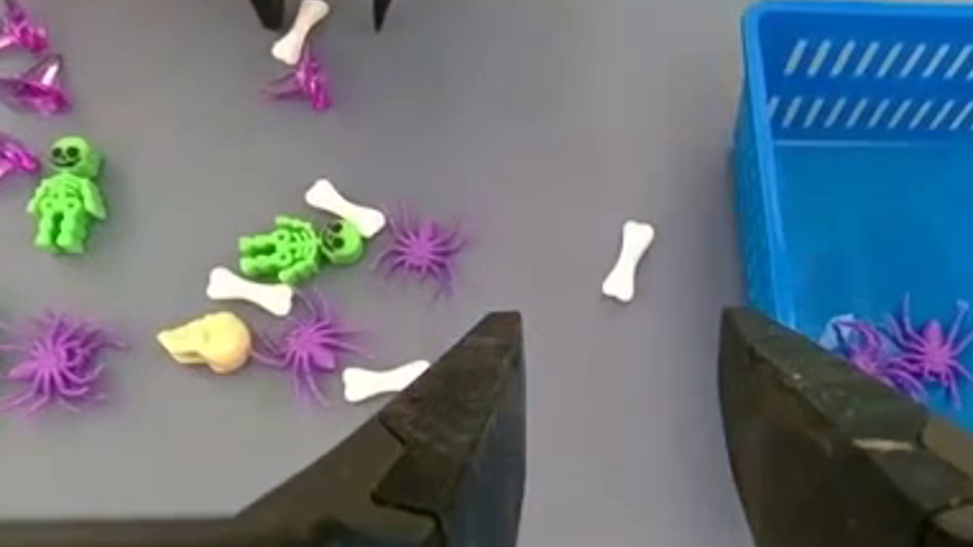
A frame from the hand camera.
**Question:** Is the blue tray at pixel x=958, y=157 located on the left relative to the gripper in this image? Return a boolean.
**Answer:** False

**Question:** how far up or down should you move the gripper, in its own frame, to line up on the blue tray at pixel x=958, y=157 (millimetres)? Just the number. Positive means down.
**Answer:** 21

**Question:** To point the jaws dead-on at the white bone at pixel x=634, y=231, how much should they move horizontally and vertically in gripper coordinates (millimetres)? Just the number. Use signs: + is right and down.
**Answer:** [19, 37]

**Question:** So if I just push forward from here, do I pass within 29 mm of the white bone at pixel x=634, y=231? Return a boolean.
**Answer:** False

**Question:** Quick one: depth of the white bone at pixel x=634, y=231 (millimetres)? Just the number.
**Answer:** 255

